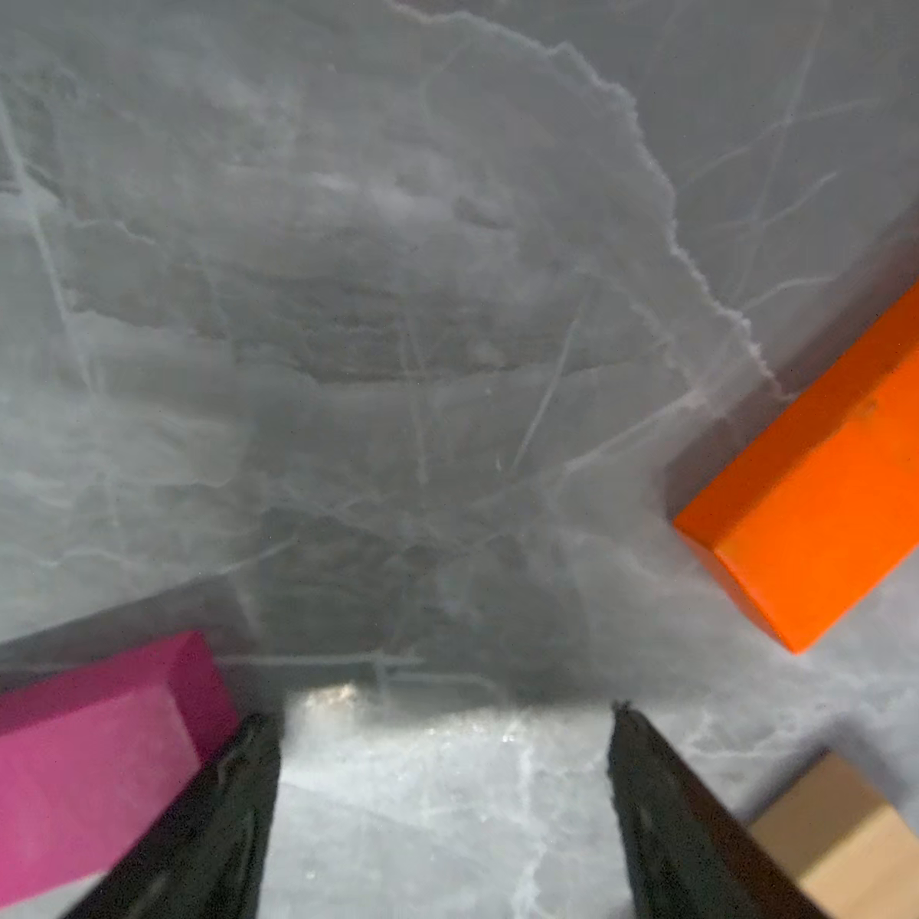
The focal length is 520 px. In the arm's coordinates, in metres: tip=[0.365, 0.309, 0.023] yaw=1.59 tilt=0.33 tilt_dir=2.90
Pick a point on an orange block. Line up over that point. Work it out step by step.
Orange block: pixel (914, 398)
Where the gripper would land: (422, 713)
Error right in the picture ≈ 0.083 m
Error up in the picture ≈ 0.059 m
Picture right, in the arm's axes = (cos(yaw), sin(yaw)) = (cos(1.59), sin(1.59)) = (-0.019, 1.000)
Picture up, in the arm's axes = (-sin(yaw), cos(yaw)) = (-1.000, -0.019)
Move = error right × picture right + error up × picture up = 0.083 × (-0.019, 1.000) + 0.059 × (-1.000, -0.019) = (-0.061, 0.082) m
Goal = tip + move = (0.365, 0.309) + (-0.061, 0.082) = (0.304, 0.391) m
Distance to move = √((-0.061)² + 0.082²) = 0.102 m
Lined up already (within 0.02 m)? 0.102 ≥ 0.02, so no
